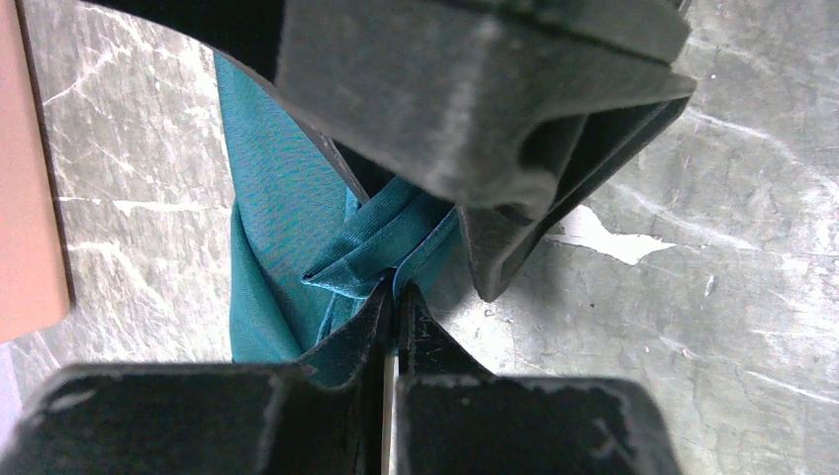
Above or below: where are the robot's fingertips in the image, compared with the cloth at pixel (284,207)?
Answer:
below
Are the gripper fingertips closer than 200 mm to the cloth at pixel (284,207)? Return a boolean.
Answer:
true
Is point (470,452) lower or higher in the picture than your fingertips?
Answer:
lower
